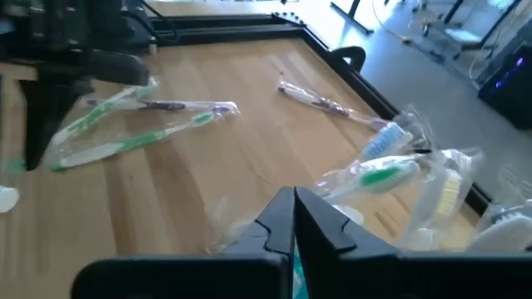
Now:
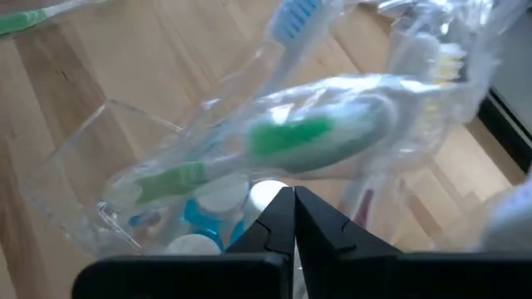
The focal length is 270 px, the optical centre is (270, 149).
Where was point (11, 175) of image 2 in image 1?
[133, 239]
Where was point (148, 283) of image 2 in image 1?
on the gripper
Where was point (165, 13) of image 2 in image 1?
[239, 134]
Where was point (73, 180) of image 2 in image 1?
[173, 247]
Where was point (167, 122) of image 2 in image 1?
[240, 208]
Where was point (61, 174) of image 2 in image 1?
[165, 242]
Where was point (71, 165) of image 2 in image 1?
[173, 235]
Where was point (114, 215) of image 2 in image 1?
hidden
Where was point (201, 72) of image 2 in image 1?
[263, 174]
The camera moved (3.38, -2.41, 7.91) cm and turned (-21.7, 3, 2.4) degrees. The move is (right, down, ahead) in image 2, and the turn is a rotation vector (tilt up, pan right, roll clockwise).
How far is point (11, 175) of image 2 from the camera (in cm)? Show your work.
In image 1: (133, 239)
Lens distortion: small
Without the rotation = (133, 239) rotated by (21.7, -3, -2.4) degrees = (124, 140)
Shift in x = 124 - 11 = 113 px
Pixels from centre = 124 - 270 = -146 px
Depth = (focal length · move right - pixels from centre · move ahead) / shift = (270 · 3.38 - (-146) · 7.91) / 113 = (912.6 - (-1154.86)) / 113 = 2067.46 / 113 = 18.3 cm
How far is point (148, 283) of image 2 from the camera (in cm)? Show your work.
In image 1: it moves with the camera, so can't triangulate
Estimated depth ≈ 3.5 cm
